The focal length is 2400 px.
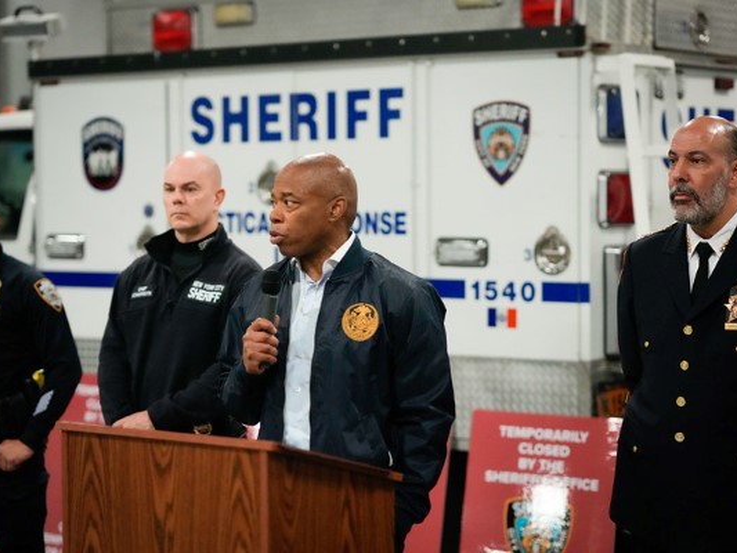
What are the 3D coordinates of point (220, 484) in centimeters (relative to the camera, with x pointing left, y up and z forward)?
(35, -50, 572)

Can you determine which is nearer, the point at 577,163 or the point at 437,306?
the point at 437,306

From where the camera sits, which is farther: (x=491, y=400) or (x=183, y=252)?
(x=491, y=400)

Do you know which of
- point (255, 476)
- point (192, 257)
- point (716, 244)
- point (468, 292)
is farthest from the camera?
point (468, 292)

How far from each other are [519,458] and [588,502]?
0.44 metres

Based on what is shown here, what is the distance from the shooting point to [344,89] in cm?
1097

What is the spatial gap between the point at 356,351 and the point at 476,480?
14.1ft

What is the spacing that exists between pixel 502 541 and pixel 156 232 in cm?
258

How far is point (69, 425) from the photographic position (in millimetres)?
6191

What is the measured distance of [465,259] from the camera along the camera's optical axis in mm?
10564

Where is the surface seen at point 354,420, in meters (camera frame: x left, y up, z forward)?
(0.04, -0.40, 6.56)

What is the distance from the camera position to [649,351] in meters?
6.91

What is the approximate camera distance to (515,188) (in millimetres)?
10383

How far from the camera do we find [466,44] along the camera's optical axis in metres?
10.5

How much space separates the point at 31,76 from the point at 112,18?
0.56 meters

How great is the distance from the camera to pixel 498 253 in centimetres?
1044

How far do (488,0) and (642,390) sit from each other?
386 centimetres

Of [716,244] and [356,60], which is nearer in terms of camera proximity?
[716,244]

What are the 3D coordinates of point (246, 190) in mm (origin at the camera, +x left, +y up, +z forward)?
(582, 414, 11483)

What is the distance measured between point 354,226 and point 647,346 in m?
4.20

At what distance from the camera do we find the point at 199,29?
38.8 feet

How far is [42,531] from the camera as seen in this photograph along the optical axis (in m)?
9.74

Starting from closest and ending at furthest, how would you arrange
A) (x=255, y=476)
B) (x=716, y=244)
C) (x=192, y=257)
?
(x=255, y=476)
(x=716, y=244)
(x=192, y=257)
